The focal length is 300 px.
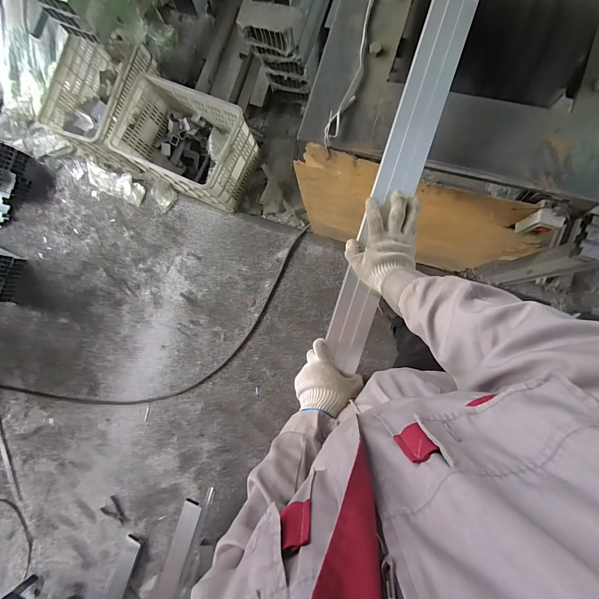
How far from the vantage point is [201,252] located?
1.487 m

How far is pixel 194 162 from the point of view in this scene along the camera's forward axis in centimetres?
141.1

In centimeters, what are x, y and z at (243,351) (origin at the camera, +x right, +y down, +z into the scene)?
(-26.5, 24.9, 143.9)

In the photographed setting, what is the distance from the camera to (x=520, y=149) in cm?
58.9

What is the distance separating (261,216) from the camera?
145.0cm

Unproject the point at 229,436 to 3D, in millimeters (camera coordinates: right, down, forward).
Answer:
(-329, 642, 1415)

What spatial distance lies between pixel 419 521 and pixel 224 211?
1.463 metres

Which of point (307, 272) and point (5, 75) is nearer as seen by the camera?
point (307, 272)

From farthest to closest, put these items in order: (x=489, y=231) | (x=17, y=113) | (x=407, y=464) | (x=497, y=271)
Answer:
1. (x=17, y=113)
2. (x=497, y=271)
3. (x=489, y=231)
4. (x=407, y=464)

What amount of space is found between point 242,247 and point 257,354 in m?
0.516

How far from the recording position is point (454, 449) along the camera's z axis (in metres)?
0.216

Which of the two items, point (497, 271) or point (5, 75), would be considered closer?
point (497, 271)

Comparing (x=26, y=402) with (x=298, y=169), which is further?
(x=26, y=402)

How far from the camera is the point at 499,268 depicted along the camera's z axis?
50.13 inches

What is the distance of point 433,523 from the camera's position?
0.190m

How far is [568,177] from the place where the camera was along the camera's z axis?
57.2 centimetres

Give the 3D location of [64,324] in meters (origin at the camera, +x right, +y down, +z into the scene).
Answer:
(-1.181, 0.127, 1.521)

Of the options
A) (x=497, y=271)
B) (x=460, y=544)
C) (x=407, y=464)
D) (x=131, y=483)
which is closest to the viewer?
(x=460, y=544)

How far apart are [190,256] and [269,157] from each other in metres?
0.609

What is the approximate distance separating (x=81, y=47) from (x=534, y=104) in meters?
1.816

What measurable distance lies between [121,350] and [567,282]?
202.0cm

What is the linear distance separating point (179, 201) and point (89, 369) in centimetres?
94.9

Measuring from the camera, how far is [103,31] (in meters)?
0.961
